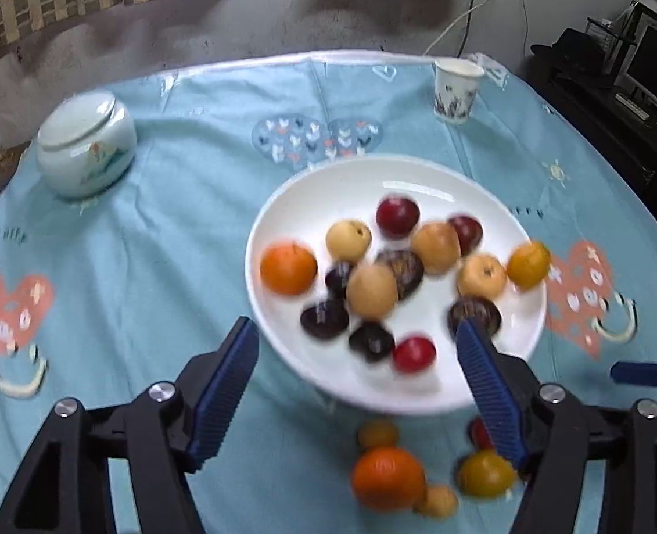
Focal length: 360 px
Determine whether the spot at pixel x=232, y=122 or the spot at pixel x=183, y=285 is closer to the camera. the spot at pixel x=183, y=285
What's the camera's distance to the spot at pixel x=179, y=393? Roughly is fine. 79 mm
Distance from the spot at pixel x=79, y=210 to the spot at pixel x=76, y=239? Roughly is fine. 47 mm
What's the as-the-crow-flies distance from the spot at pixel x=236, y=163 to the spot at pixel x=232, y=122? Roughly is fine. 80 mm
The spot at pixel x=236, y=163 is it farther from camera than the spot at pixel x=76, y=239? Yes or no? yes
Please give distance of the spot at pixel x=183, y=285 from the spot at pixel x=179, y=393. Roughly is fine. 227 mm
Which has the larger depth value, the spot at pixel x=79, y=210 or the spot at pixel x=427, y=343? the spot at pixel x=79, y=210
